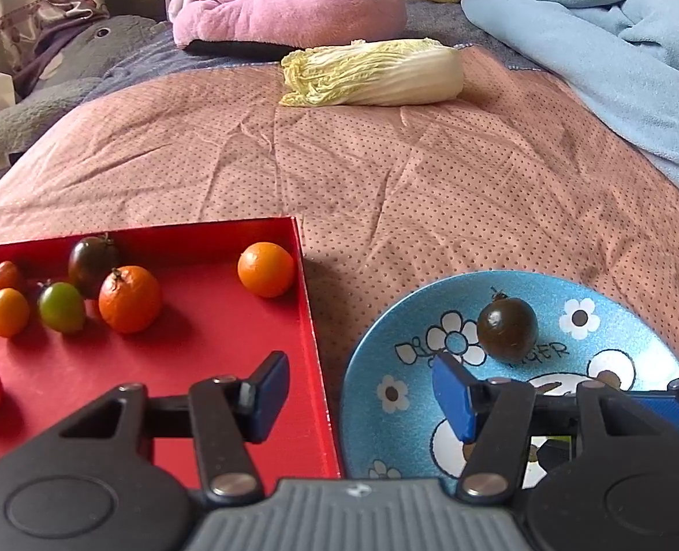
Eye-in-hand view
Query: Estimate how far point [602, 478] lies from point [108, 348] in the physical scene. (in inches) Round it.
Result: 10 in
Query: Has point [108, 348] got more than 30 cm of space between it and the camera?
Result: no
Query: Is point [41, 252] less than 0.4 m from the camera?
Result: yes
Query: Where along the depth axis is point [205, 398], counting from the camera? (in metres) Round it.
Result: 0.10 m
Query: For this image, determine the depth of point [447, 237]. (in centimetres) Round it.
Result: 31 cm
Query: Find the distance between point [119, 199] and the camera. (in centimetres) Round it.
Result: 34 cm
